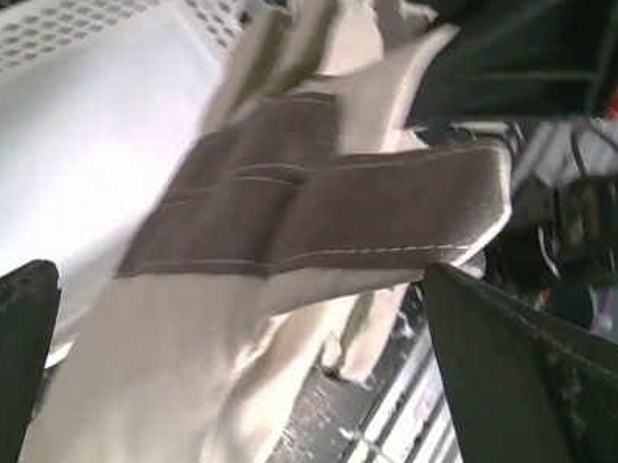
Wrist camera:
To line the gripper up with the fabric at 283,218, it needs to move 1.3 cm to the right.
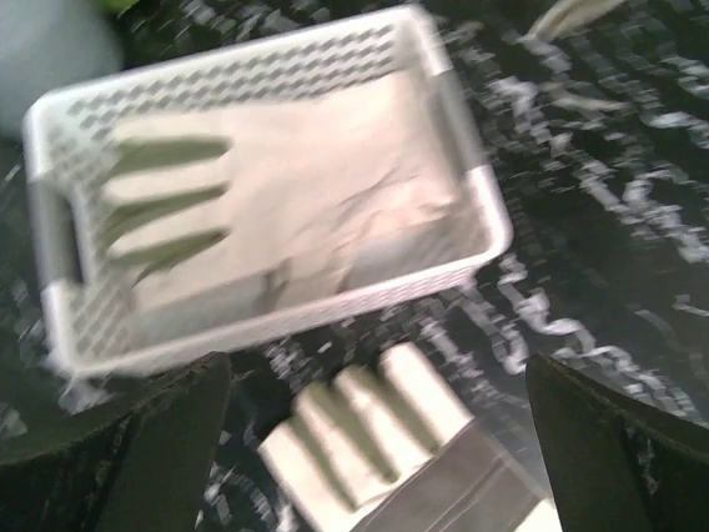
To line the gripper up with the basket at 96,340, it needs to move 19.1 cm to the left.
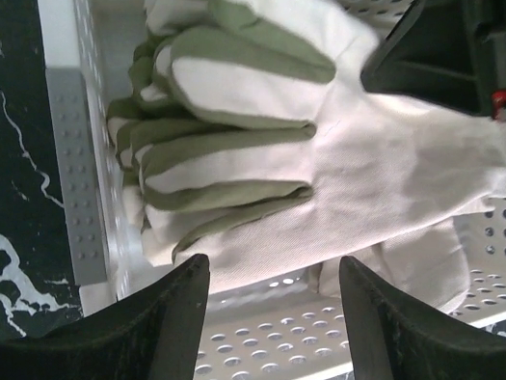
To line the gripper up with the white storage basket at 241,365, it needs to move 1.6 cm to the left.
